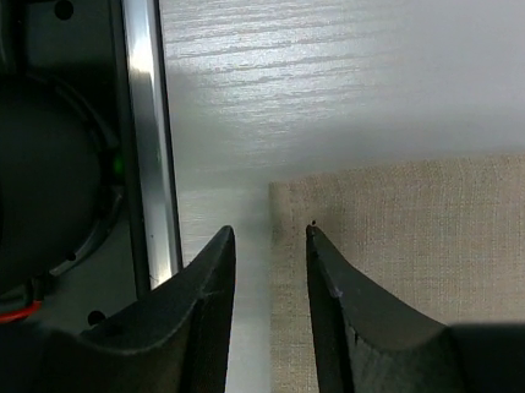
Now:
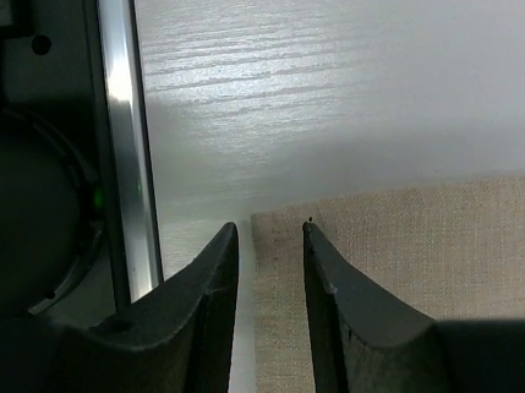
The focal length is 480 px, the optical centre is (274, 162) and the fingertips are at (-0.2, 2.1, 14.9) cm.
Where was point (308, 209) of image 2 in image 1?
[326, 179]
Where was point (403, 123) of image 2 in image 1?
[424, 94]
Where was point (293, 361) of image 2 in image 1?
[307, 330]
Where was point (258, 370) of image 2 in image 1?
[273, 337]
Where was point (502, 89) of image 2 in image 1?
out of view
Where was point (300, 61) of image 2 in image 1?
[321, 31]
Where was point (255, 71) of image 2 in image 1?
[275, 40]
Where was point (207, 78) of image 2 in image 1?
[227, 47]
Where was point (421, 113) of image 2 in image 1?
[443, 85]
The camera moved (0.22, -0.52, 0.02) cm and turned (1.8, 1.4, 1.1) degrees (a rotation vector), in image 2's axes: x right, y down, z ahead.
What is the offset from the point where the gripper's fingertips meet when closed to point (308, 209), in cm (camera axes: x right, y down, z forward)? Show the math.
Same point in image 1: (326, 179)
Lens distortion: small
Without the rotation = (326, 179) rotated by (-1.8, -1.4, -1.1) degrees = (315, 193)
Shift in y = 193 − 209 = -16 px
Pixels from centre = 193 − 162 = 31 px
Depth = (focal length × move down − pixels from centre × move ahead) ÷ shift = (480 × (-0.52) − 31 × 0.02) ÷ (-16) = (-249.6 − 0.62) ÷ (-16) = -250.22 ÷ (-16) = 15.6 cm
Right of the camera = (x − centre x) × depth ÷ focal length = (308 − 274) × 15.6 ÷ 480 = 1.1 cm
Down from the camera = (y − centre y) × depth ÷ focal length = (209 − 162) × 15.6 ÷ 480 = 1.5 cm
Offset = (right, down, depth) − fingertips = (1.1, 1.5, 15.6) − (-0.2, 2.1, 14.9) = (1.3, -0.6, 0.7) cm
Is that point where the fingertips would close? maybe
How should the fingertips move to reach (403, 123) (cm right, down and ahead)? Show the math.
Same point in image 1: (424, 94)
Lens distortion: small
Without the rotation = (424, 94) rotated by (-1.8, -1.4, -1.1) degrees = (409, 107)
Shift in y = 107 − 123 = -16 px
Pixels from centre = 107 − 162 = -55 px
Depth = (focal length × move down − pixels from centre × move ahead) ÷ shift = (480 × (-0.52) − (-55) × 0.02) ÷ (-16) = (-249.6 − (-1.1)) ÷ (-16) = -248.5 ÷ (-16) = 15.5 cm
Right of the camera = (x − centre x) × depth ÷ focal length = (403 − 274) × 15.5 ÷ 480 = 4.2 cm
Down from the camera = (y − centre y) × depth ÷ focal length = (123 − 162) × 15.5 ÷ 480 = -1.3 cm
Offset = (right, down, depth) − fingertips = (4.2, -1.3, 15.5) − (-0.2, 2.1, 14.9) = (4.4, -3.4, 0.6) cm
Is that point where the fingertips would close? no
